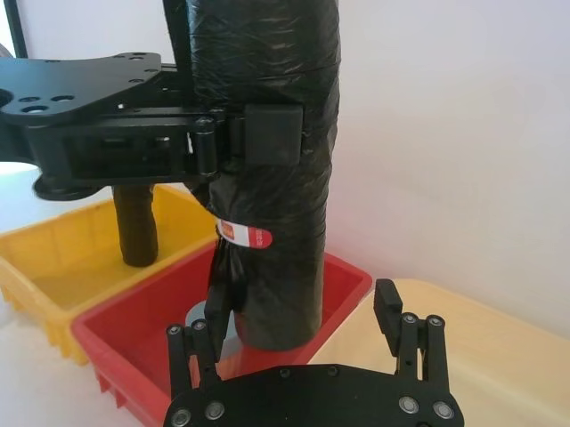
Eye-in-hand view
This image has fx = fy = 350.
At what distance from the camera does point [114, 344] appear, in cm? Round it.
32 cm

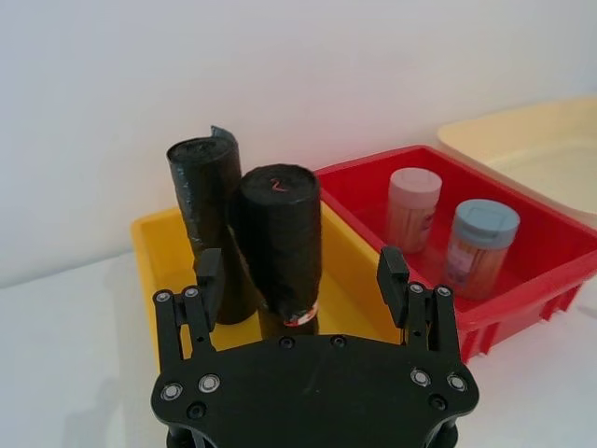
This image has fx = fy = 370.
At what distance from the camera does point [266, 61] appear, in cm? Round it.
39 cm

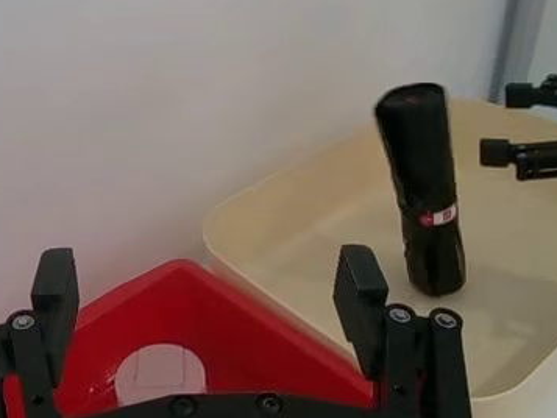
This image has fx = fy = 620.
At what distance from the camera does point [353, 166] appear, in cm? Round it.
63 cm

